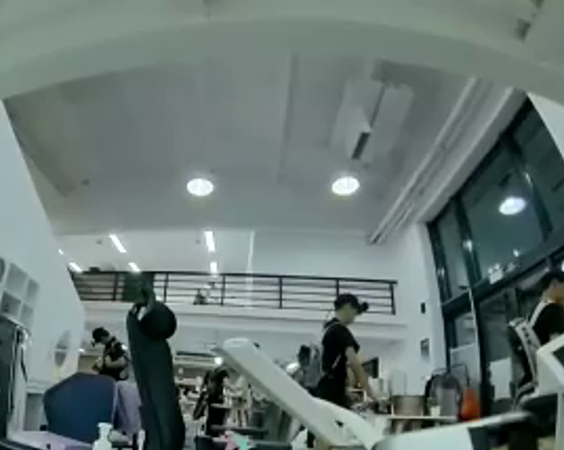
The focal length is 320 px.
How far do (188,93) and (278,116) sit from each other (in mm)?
1498

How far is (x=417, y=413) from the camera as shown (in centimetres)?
203.6

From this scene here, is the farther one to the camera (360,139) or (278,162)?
(278,162)

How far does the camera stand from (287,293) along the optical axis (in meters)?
6.623

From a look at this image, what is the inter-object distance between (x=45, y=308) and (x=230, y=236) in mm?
4464

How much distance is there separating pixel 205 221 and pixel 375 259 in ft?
12.409

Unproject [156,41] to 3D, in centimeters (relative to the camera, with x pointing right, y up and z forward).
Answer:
(-52.9, 94.3, 148.3)

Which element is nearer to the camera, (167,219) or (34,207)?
(34,207)

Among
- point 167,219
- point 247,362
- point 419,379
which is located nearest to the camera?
point 247,362

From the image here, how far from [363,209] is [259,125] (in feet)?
9.888

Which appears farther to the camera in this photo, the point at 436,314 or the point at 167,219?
the point at 167,219

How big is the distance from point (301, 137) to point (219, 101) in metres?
1.541

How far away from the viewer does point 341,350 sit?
7.249 ft

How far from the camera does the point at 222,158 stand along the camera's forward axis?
6.101 m

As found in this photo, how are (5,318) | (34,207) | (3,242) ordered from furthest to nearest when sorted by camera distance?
(34,207), (3,242), (5,318)

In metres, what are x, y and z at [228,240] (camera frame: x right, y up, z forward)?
(-1.136, -0.322, 7.042)

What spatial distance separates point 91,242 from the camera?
20.589 feet

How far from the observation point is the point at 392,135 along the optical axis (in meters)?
5.931

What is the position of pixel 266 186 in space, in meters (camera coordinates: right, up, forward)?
(-0.301, 0.784, 6.783)

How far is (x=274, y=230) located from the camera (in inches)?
293.78

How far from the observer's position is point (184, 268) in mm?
6617

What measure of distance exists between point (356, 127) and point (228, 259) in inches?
137.96

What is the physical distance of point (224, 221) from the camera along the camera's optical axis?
7240 mm
